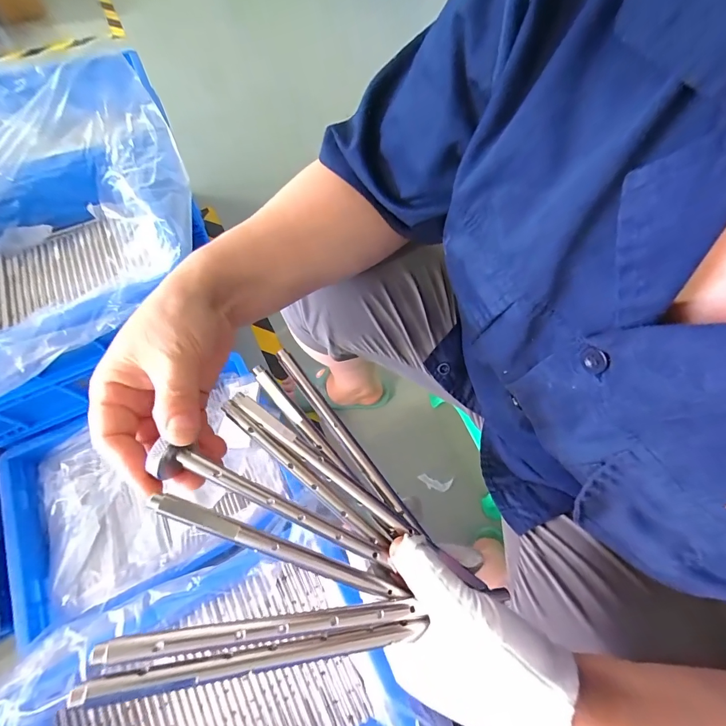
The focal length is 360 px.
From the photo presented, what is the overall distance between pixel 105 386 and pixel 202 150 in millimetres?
1269

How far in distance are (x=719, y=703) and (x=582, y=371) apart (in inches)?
7.05

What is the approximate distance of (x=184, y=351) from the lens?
0.645 feet

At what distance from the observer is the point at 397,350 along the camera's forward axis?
41.7 cm

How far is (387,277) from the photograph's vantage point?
1.194 feet

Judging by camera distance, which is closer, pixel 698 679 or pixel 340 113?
pixel 698 679

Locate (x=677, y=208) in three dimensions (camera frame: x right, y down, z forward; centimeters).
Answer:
(12.2, -6.0, 13.9)

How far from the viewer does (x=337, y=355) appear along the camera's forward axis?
0.421 m

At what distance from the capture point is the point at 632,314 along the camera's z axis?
0.541 ft

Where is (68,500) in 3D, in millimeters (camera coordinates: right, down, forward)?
(-472, 220, 572)

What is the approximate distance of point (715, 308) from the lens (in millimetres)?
159

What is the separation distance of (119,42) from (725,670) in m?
2.292

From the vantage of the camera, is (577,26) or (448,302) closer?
(577,26)

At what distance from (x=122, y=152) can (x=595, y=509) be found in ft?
2.493

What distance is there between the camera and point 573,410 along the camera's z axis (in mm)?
213

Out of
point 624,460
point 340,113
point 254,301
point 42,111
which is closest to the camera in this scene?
point 624,460

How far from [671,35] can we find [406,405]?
64.4 centimetres

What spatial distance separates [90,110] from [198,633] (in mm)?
974

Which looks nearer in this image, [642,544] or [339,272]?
[642,544]

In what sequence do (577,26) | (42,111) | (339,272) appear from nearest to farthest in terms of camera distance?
(577,26), (339,272), (42,111)

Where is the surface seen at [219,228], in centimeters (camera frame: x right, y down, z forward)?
(-38.8, -36.4, 96.1)

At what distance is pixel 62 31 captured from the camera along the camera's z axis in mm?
1450

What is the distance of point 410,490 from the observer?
2.195 feet
